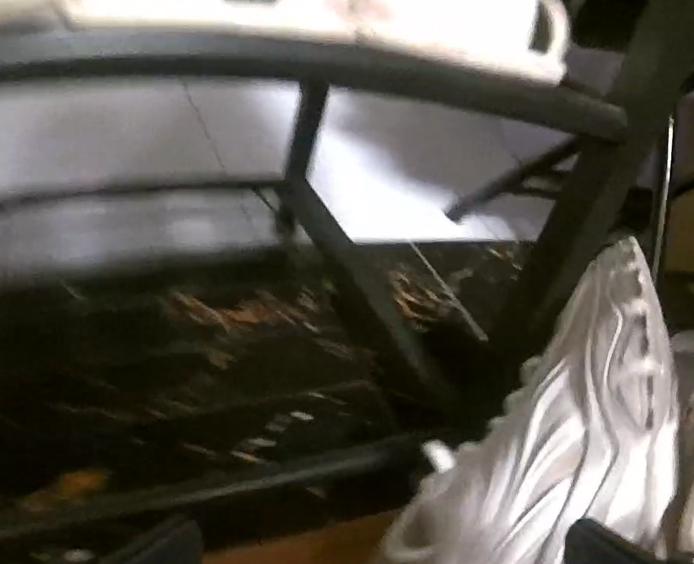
Measured in 3D, the distance from point [306, 253] to point [331, 502] is 25 cm.
Seen from the camera, point [327, 449] lies at a depth of 33 cm.
Comparing how far point [194, 329] and point [306, 253] are from the camera, the farther is point [306, 253].
Going straight from point [199, 416] to point [327, 449] covers 8 cm.
Taking depth into account, point [255, 101] and point [483, 207] are 39 cm apart.
